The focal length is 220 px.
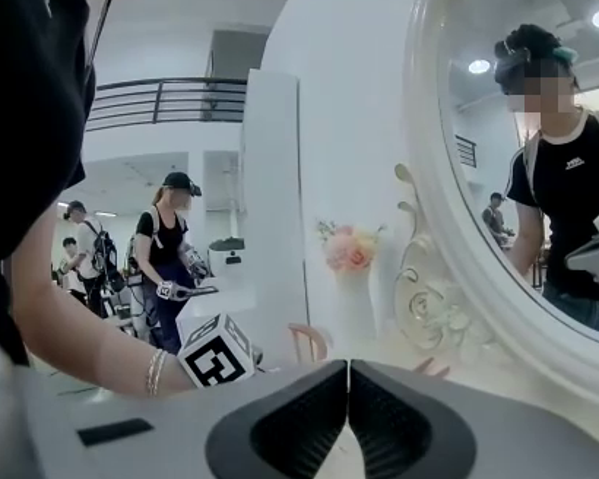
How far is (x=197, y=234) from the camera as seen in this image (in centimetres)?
308.3

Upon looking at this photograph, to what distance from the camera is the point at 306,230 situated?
101.5 cm

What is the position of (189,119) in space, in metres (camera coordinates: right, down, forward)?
(-1.736, -1.809, 3.134)

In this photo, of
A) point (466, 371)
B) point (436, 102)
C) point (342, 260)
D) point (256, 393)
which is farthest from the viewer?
point (342, 260)

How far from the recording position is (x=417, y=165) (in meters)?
0.281

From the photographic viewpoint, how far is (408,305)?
0.316 m

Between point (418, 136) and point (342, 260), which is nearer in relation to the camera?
point (418, 136)

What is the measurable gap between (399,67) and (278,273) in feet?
2.942

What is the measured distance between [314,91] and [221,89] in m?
3.316

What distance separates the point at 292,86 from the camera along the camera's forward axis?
40.53 inches

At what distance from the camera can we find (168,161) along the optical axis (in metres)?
3.213

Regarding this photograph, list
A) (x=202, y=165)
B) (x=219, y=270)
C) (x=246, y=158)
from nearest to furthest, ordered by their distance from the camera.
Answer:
(x=246, y=158) < (x=219, y=270) < (x=202, y=165)

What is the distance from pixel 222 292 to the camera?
124.2 cm

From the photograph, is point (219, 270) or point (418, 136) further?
point (219, 270)

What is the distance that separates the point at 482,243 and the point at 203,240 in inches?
129.55

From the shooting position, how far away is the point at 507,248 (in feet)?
0.640

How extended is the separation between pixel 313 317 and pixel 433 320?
798mm

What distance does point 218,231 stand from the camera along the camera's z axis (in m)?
3.199

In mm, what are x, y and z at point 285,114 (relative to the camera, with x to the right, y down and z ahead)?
(-87, -607, 1024)

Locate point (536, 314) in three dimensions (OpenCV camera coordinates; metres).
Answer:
(0.237, 0.076, 0.134)

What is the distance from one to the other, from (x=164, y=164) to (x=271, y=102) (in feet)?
10.044

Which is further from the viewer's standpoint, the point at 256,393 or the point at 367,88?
the point at 367,88

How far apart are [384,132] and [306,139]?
614 millimetres
